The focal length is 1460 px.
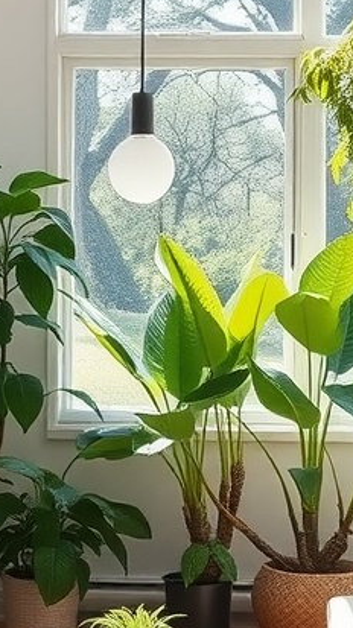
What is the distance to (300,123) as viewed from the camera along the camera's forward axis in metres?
6.00

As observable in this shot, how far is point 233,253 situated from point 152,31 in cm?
98

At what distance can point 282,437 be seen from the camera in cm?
595

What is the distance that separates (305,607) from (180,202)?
5.76 ft

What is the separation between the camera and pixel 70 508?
18.1ft

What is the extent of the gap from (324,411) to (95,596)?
4.01 ft

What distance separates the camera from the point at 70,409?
6.09 metres

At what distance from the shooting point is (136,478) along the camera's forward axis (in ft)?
19.7

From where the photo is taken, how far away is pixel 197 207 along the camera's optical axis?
6.06m

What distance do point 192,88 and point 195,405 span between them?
1486 mm

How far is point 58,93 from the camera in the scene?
603cm

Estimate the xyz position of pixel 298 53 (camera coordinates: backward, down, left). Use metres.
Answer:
(-6.00, -1.06, -0.50)

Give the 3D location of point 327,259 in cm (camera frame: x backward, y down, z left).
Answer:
(-541, -20, -56)

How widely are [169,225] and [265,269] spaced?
0.44 metres

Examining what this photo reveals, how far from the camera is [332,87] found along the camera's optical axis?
5.26 metres

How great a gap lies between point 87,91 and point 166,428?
5.34 ft

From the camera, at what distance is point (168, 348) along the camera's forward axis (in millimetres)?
5370

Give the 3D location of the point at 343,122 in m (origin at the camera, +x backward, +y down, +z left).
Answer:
(-5.21, -0.68, -0.59)
